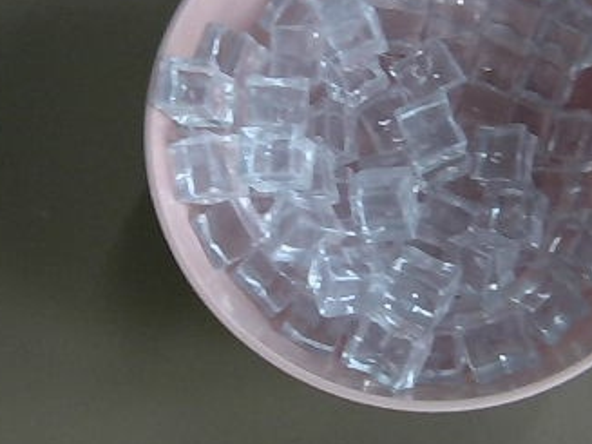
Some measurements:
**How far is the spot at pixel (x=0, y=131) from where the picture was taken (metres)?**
0.421

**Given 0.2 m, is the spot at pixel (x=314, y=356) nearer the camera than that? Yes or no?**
no

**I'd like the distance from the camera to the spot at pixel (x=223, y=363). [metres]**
0.388

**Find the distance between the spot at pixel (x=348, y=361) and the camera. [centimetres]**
31.7

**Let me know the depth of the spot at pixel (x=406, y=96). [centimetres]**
36.8

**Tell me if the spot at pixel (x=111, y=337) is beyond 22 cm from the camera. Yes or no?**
yes

